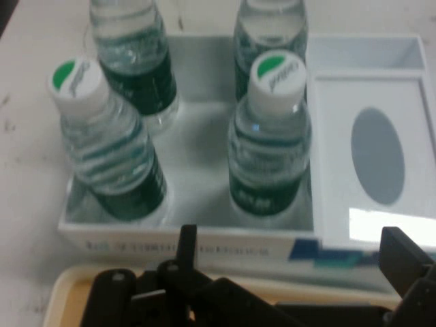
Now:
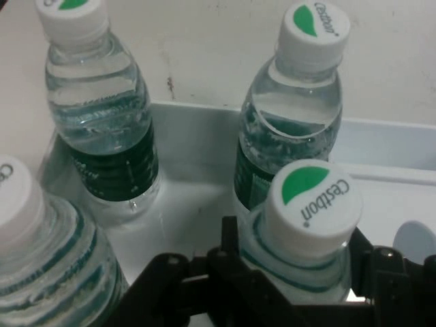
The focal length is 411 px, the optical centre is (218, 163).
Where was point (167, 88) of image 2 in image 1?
[179, 28]
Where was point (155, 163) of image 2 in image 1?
[174, 84]
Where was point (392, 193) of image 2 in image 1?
[355, 89]
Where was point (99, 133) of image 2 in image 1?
[131, 58]
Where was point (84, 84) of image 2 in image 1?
[118, 20]
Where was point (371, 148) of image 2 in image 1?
[343, 59]
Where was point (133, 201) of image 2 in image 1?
[159, 118]
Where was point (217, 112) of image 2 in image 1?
[218, 39]
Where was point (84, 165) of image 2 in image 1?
[122, 85]
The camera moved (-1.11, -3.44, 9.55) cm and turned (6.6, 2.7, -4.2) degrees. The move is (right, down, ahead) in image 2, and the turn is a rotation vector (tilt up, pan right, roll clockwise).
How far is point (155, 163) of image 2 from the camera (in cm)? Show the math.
In image 1: (174, 84)
Lens distortion: small
Without the rotation = (174, 84) rotated by (-6.6, -2.7, 4.2) degrees = (159, 128)
Shift in y = 128 - 163 = -35 px
Pixels from centre = 128 - 163 = -35 px
Depth = (focal length · move down - pixels from centre · move ahead) / shift = (411 · (-3.44) - (-35) · 9.55) / (-35) = (-1413.84 - (-334.25)) / (-35) = -1079.59 / (-35) = 30.8 cm
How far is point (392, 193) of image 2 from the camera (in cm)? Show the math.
In image 1: (355, 89)
Lens distortion: small
Without the rotation = (355, 89) rotated by (-6.6, -2.7, 4.2) degrees = (335, 147)
Shift in x = 335 - 392 = -57 px
Pixels from centre = 335 - 218 = 117 px
Depth = (focal length · move right - pixels from centre · move ahead) / shift = (411 · (-1.11) - 117 · 9.55) / (-57) = (-456.21 - 1117.35) / (-57) = -1573.56 / (-57) = 27.6 cm
